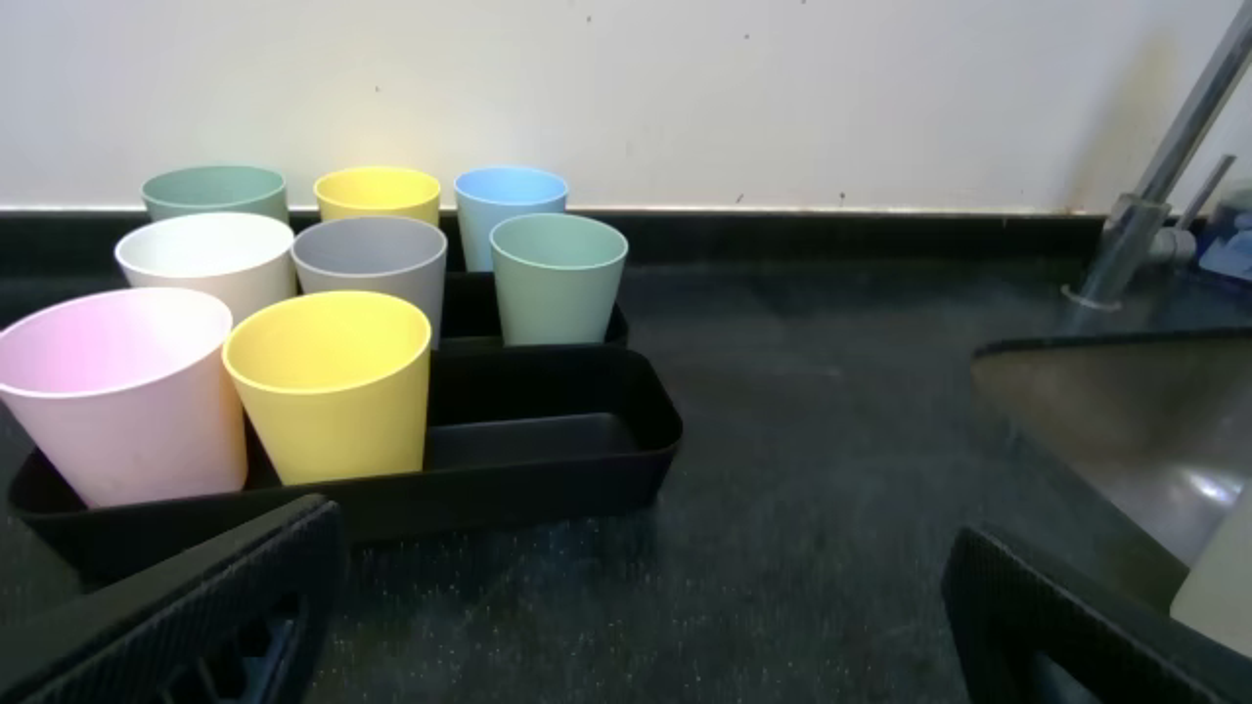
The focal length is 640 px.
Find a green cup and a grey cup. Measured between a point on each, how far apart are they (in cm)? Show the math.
Green cup: pixel (540, 292), depth ≈ 33.8 cm
Grey cup: pixel (376, 253), depth ≈ 35.2 cm
Difference across the image ≈ 9.6 cm
Depth difference = 35.2 − 33.8 = 1.4 cm
Straight-line distance = √(difference across the image² + depth difference²) = √(9.6² + 1.4²) = 9.7 cm
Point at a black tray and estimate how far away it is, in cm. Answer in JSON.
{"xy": [554, 421], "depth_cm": 35.6}
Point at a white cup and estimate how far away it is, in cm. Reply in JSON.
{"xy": [216, 253], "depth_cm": 32.9}
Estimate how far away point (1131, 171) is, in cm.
64.1
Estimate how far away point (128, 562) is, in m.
0.244
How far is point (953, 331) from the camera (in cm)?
52.1
